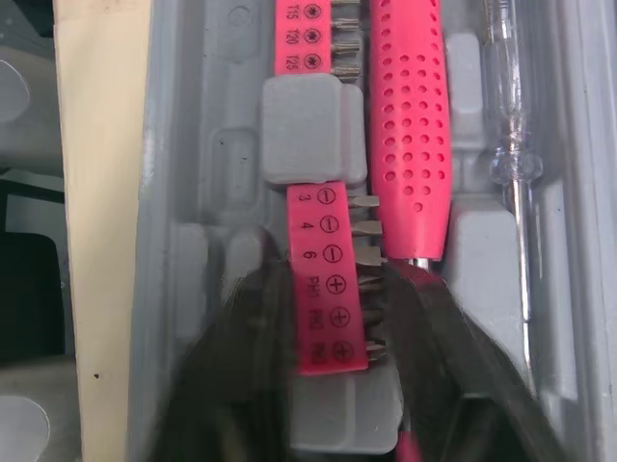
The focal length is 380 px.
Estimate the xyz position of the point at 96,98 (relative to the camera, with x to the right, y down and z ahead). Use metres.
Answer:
(-0.069, -0.044, 0.121)

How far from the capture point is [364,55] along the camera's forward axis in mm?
114

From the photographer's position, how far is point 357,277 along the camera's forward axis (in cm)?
9.6

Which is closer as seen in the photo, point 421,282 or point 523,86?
point 421,282

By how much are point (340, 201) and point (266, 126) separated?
2.9 centimetres

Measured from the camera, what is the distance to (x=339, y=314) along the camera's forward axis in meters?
0.093

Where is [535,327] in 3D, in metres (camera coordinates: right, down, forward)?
(0.057, 0.024, 0.095)

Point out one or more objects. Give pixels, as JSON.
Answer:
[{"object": "clear-shafted tester screwdriver", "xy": [511, 172]}]

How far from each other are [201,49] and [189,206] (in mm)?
52

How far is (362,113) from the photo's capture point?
11.1cm

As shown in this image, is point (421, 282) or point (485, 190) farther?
point (485, 190)

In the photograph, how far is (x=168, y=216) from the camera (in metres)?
0.103

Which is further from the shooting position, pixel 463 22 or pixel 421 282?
pixel 463 22

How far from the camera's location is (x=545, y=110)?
4.09 inches

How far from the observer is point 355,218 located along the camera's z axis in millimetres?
106

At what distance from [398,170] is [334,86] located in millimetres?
29

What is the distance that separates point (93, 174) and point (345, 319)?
8.7cm

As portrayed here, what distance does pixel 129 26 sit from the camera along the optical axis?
128 millimetres
